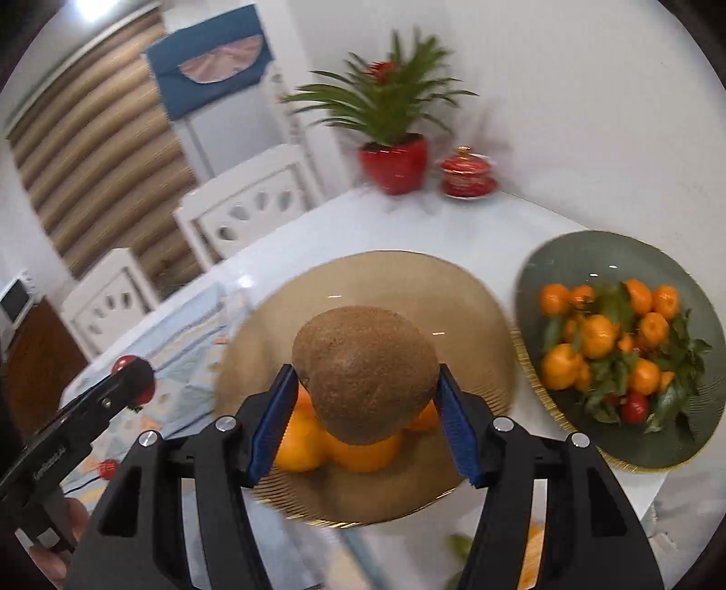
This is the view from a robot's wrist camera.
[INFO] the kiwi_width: 49 millimetres
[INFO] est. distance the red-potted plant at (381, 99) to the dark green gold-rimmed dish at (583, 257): 426 millimetres
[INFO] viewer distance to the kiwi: 92 millimetres
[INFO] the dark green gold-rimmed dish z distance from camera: 243 millimetres
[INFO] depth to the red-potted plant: 421 millimetres
